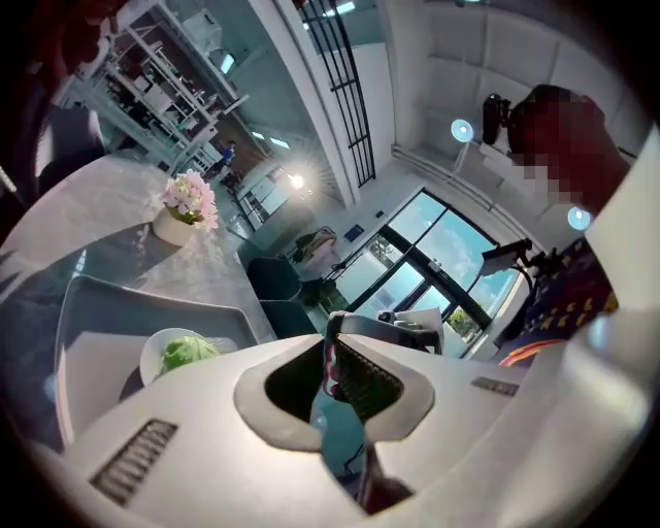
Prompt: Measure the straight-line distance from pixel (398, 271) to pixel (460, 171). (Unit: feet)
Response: 10.9 ft

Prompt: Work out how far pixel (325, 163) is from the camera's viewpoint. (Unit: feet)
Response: 9.7 ft

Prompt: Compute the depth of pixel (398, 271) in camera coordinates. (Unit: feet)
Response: 11.3 ft

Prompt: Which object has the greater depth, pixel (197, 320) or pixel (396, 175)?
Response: pixel (396, 175)

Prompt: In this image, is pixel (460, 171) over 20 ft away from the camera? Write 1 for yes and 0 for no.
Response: 0

